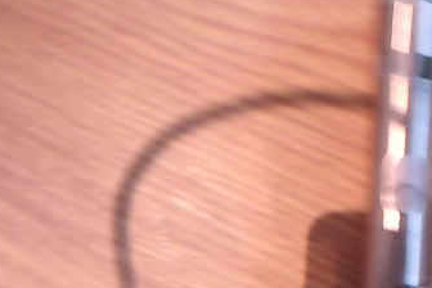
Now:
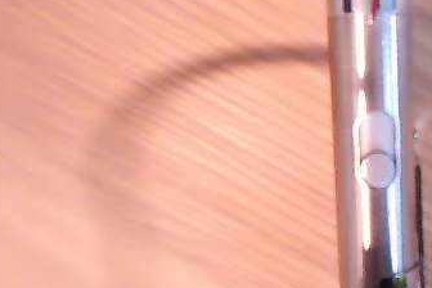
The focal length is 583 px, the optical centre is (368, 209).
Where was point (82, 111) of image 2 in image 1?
[7, 144]
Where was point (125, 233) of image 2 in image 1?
[55, 257]
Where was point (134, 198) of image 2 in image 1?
[62, 223]
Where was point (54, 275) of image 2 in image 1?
out of view
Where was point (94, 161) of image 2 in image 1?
[21, 190]
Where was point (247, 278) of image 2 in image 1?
out of view
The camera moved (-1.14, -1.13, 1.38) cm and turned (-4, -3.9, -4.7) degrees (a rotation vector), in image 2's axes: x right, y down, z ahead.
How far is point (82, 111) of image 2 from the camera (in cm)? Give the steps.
Same point in image 1: (7, 144)
Lens distortion: small
Corrected for the turn = (7, 144) rotated by (4, 3.9, 4.7) degrees = (64, 79)
Shift in y = 79 - 111 = -32 px
Pixels from centre = 79 - 209 = -130 px
Depth = (focal length × move down - pixels from centre × move ahead) / shift = (583 × (-1.13) - (-130) × 1.38) / (-32) = (-658.79 - (-179.4)) / (-32) = -479.39 / (-32) = 15.0 cm
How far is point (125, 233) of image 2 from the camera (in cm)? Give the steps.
Same point in image 1: (55, 257)
Lens distortion: small
Corrected for the turn = (55, 257) rotated by (4, 3.9, 4.7) degrees = (104, 192)
Shift in y = 192 - 233 = -41 px
Pixels from centre = 192 - 209 = -17 px
Depth = (focal length × move down - pixels from centre × move ahead) / shift = (583 × (-1.13) - (-17) × 1.38) / (-41) = (-658.79 - (-23.46)) / (-41) = -635.33 / (-41) = 15.5 cm
